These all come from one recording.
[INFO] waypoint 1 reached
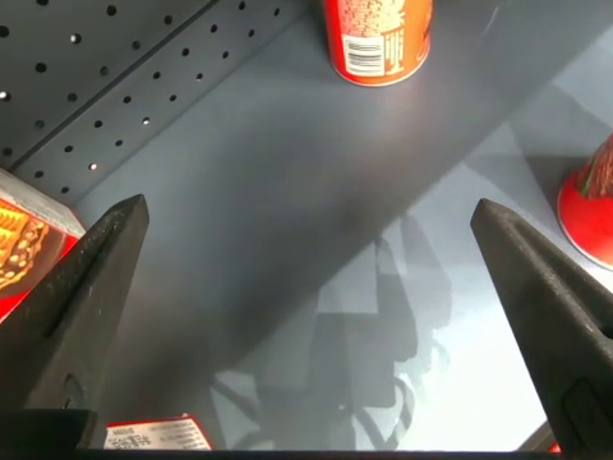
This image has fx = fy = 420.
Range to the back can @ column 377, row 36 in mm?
244

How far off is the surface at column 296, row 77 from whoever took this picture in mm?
297

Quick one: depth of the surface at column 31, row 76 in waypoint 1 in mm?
213

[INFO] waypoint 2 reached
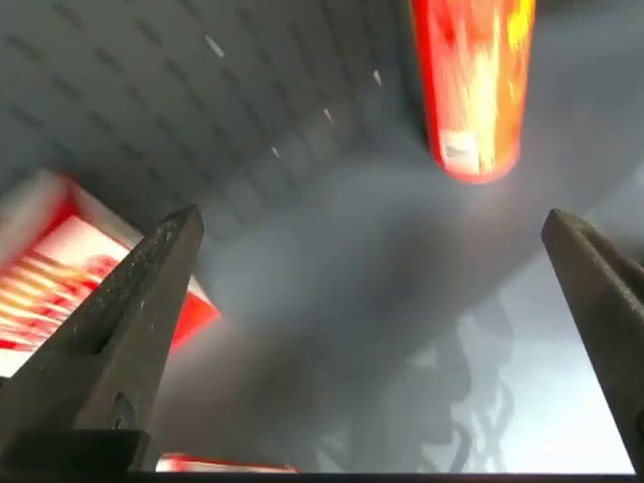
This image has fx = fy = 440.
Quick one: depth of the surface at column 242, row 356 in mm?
307

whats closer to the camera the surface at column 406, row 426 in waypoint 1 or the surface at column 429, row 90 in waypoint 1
surface at column 406, row 426 in waypoint 1

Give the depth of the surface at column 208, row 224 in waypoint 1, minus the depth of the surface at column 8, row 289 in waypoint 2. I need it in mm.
48

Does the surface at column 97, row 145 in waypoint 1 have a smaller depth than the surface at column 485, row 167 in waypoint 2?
yes

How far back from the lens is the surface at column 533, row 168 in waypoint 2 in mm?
318

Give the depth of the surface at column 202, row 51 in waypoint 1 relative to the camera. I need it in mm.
279

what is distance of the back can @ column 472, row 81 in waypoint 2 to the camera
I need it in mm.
251

